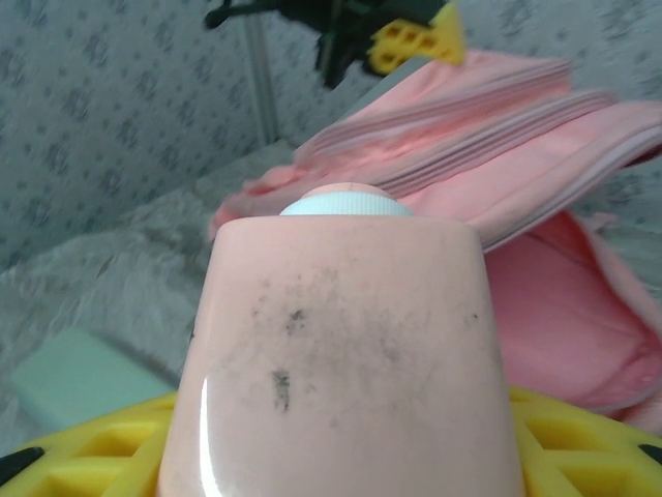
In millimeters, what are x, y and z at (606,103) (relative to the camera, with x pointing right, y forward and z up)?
(174, 254, 93)

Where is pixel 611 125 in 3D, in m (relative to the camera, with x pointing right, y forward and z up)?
(0.162, 0.231, 0.071)

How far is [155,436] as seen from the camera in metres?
0.07

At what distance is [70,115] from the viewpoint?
603mm

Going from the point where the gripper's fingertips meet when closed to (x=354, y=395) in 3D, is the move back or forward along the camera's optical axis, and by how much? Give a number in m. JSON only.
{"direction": "back", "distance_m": 0.036}

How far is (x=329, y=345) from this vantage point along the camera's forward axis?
0.06 metres

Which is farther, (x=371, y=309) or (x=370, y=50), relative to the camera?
(x=370, y=50)

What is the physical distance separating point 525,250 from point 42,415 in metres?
0.46

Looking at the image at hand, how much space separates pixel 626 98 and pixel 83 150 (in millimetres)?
758

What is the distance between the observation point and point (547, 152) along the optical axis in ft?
0.75

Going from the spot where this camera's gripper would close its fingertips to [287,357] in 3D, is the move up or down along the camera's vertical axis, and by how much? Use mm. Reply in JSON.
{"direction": "up", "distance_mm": 19}

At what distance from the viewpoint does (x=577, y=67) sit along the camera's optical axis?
19.26 inches

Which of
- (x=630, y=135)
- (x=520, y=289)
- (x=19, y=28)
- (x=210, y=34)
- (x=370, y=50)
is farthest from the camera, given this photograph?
(x=210, y=34)

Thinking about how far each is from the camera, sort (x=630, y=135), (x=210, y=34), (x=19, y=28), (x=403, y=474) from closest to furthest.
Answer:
(x=403, y=474)
(x=630, y=135)
(x=19, y=28)
(x=210, y=34)

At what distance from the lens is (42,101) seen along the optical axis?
571 mm

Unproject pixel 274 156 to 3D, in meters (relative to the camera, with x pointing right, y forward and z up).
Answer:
(-0.112, 0.785, 0.179)

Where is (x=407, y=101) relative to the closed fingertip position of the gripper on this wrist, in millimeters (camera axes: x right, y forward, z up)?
(49, 175, 133)

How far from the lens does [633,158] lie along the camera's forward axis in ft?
0.75

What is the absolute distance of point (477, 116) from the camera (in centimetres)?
26.2

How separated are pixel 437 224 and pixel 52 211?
0.72 meters

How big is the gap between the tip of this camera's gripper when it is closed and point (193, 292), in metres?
0.42

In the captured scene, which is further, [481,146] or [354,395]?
[481,146]

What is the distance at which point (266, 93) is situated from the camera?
0.84 m

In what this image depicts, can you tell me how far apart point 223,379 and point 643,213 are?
0.62m

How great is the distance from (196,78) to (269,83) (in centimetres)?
15.9

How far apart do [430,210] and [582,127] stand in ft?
0.35
